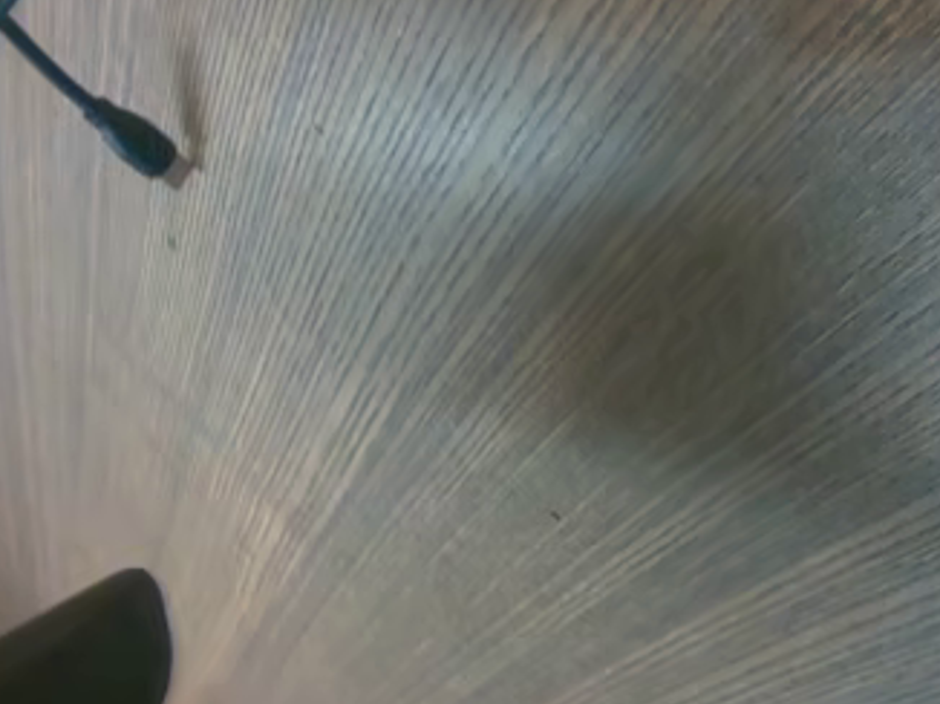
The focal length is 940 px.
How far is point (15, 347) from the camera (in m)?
0.36
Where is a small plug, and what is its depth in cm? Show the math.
Location: (139, 145)
Edges: (91, 104), (183, 178)
Size in pixels = sqrt((183 - 91)**2 + (178 - 104)**2) = 118 px
Actual size ~ 3.1 cm
Distance from the camera = focal length * actual size / size in pixels = 940 * 3.1 / 118 = 24.7 cm
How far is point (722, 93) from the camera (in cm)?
13.4
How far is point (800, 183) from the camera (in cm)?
13.4
